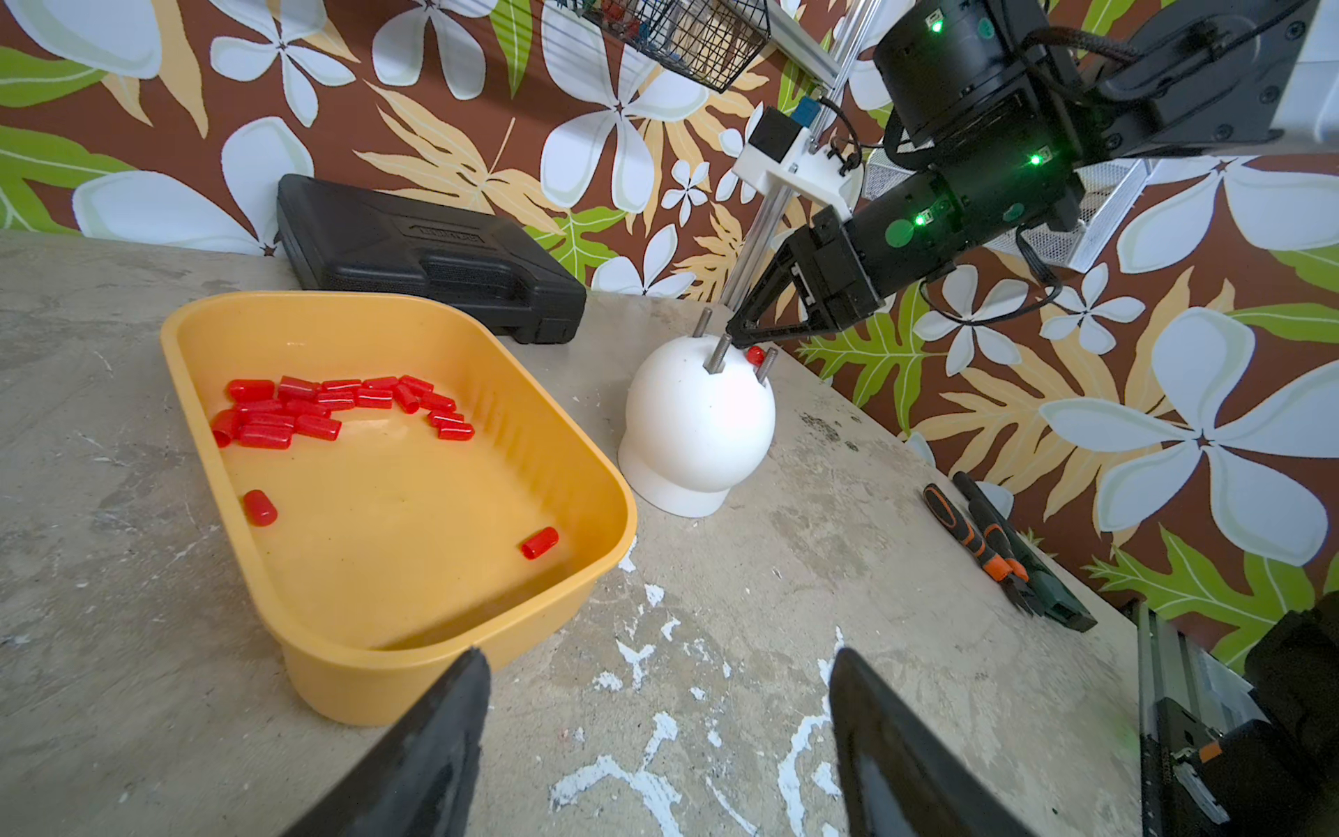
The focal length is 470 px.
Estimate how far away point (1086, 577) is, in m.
0.624
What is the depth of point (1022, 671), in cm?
38.7
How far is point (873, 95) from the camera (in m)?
0.756
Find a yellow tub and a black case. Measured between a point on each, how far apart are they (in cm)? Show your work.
Yellow tub: at (388, 573), depth ≈ 23.8 cm
Black case: at (365, 239), depth ≈ 37.6 cm
Gap in the image plane ≈ 22.9 cm
Depth gap = 37.6 − 23.8 = 13.8 cm
Straight-line distance = √(gap in the image plane² + depth gap²) = √(22.9² + 13.8²) = 26.7 cm
